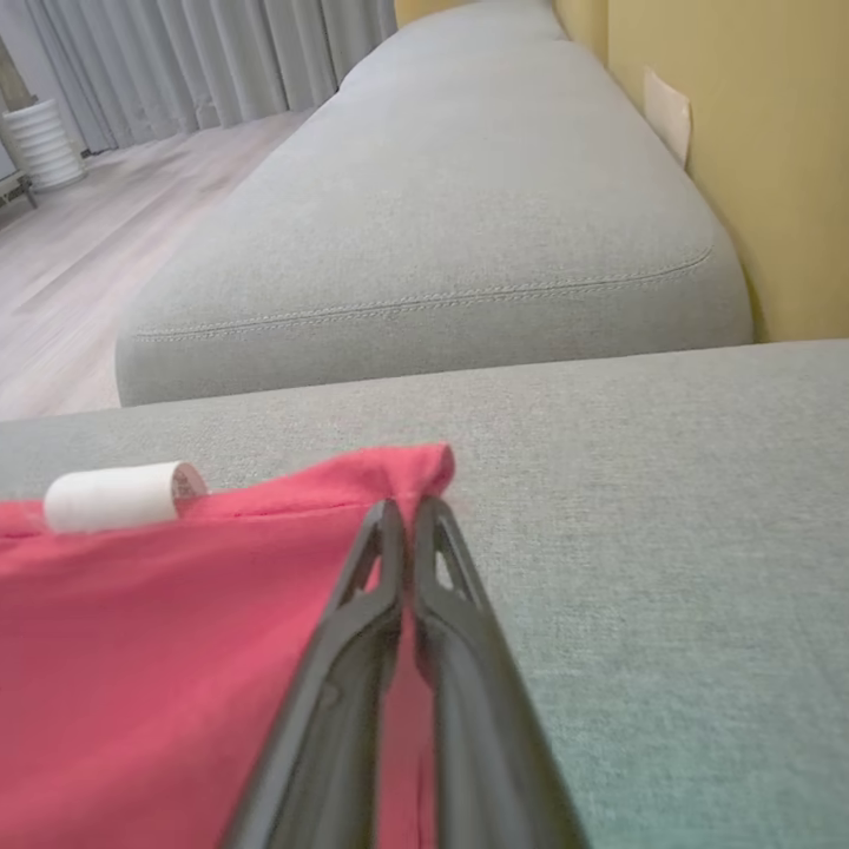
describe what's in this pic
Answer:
A gripper is pinching the corner of a pinkish-red cloth with a white cylindrical item on it, on a grey upholstered sofa, with a wood-look floor and grey curtains in the background.
What is the length of the small white tag @ 118,495 at its widest or tallest, whichever is longer?
Answer:
29 millimetres.
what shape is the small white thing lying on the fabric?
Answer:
Cylinder, like a short tube
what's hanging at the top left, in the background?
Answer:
Grey curtains
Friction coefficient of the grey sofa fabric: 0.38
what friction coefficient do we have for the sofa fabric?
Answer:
The sofa fabric's friction coefficient is given as 0.38.
